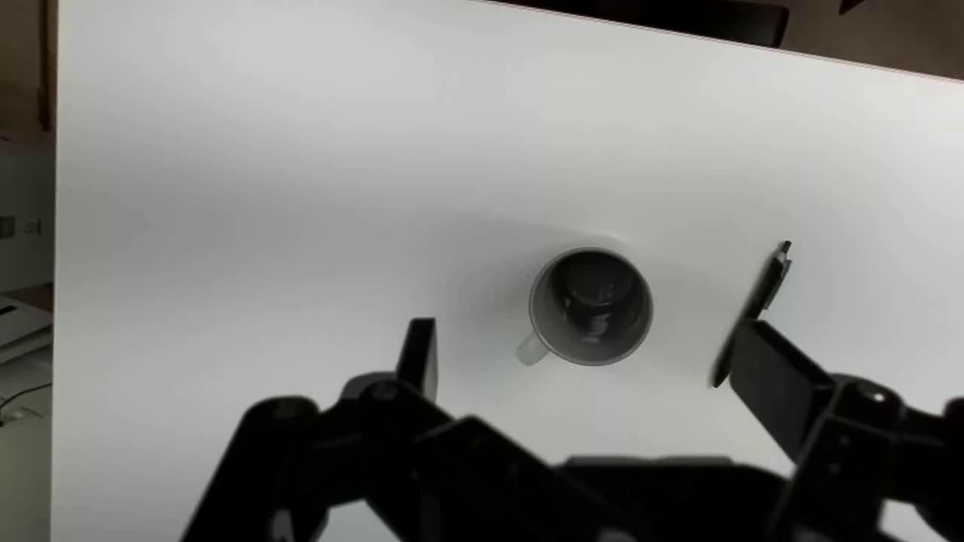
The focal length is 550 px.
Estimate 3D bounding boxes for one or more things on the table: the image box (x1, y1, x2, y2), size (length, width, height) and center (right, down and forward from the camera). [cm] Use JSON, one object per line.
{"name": "white mug", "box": [516, 245, 654, 366], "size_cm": [10.2, 7.0, 12.2], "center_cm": [8.2, 2.4, 44.5]}

